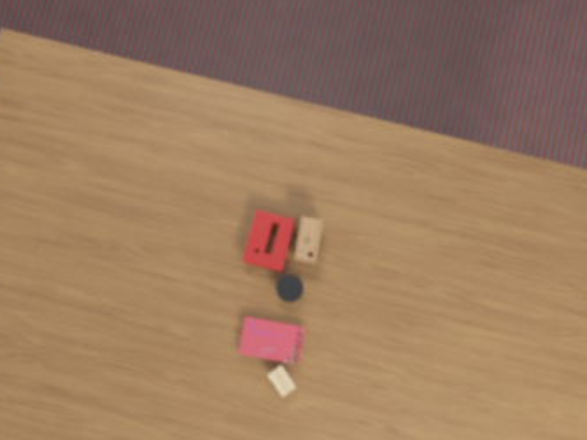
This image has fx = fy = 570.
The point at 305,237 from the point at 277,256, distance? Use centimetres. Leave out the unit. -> 6.2
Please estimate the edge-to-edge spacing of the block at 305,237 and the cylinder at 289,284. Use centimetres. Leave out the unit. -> 2.9
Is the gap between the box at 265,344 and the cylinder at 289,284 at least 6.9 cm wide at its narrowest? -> Nope.
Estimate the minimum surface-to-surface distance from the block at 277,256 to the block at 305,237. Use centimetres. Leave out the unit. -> 1.0
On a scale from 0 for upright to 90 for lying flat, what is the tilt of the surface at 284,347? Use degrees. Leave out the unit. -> 90
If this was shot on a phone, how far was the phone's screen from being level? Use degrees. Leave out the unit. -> 11
